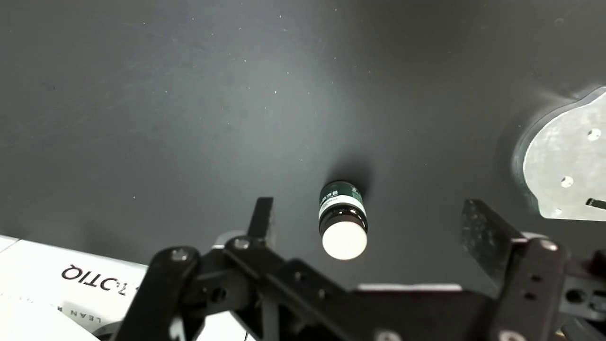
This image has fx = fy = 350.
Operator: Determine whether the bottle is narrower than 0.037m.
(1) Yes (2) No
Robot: 2
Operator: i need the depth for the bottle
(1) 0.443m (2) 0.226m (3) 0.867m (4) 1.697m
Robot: 1
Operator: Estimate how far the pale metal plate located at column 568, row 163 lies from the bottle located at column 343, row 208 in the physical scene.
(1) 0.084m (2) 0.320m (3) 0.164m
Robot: 2
